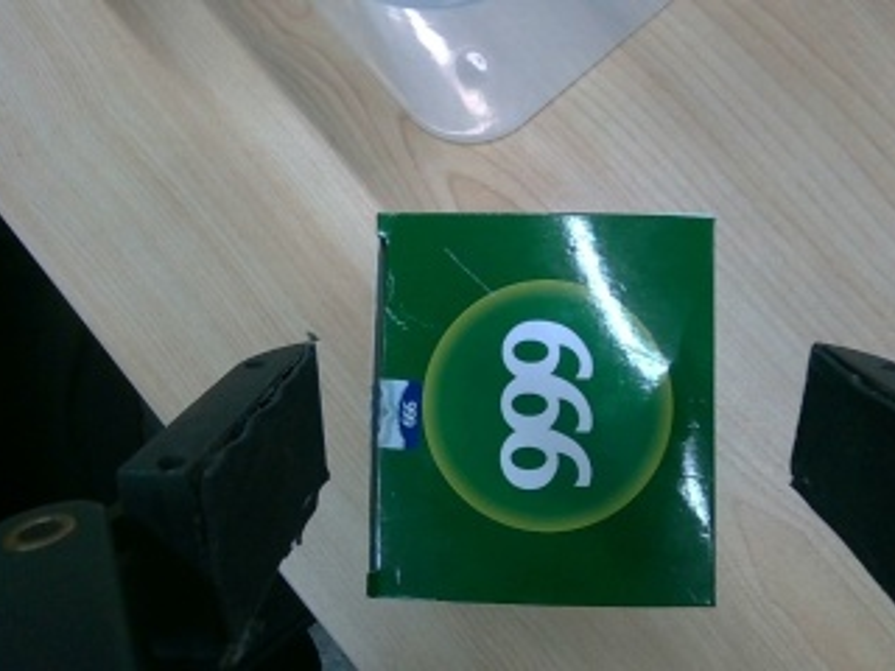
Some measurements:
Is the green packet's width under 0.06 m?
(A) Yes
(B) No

(B)

